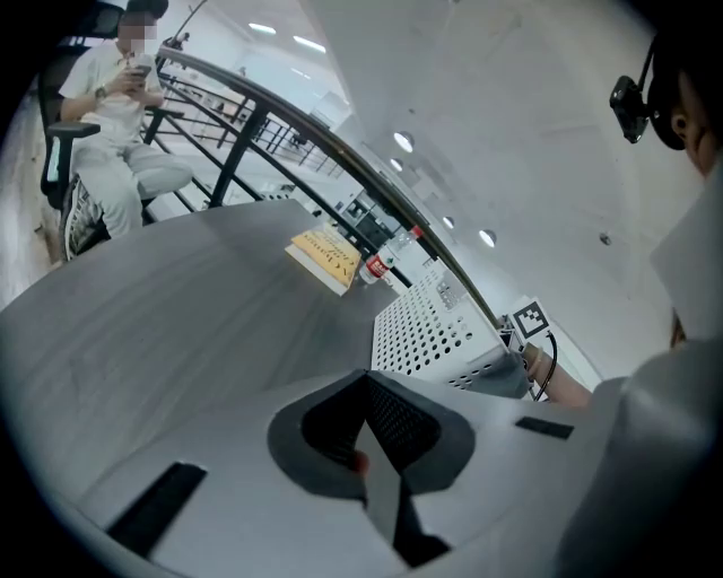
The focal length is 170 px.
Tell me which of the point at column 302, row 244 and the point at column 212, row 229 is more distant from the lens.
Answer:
The point at column 302, row 244 is the farther one.
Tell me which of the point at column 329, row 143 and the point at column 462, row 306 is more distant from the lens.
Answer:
The point at column 329, row 143 is the farther one.
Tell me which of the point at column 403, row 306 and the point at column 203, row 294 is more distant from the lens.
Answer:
The point at column 403, row 306 is the farther one.
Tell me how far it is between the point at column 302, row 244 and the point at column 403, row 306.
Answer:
roughly 0.251 meters
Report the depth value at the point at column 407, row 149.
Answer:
It's about 2.994 meters away.
